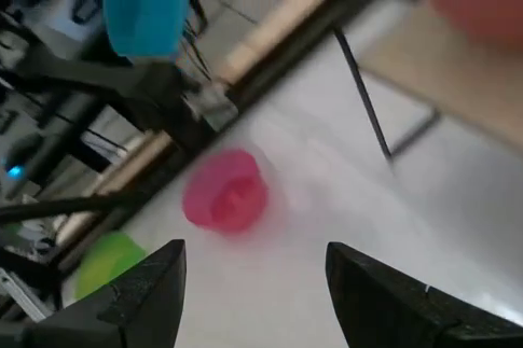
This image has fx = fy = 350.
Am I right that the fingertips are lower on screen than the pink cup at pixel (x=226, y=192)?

yes

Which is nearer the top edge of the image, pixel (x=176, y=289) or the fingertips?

the fingertips

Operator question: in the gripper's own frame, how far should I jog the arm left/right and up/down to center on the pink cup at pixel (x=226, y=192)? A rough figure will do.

1 cm left / 12 cm down

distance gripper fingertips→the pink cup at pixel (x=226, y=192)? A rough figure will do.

40 cm

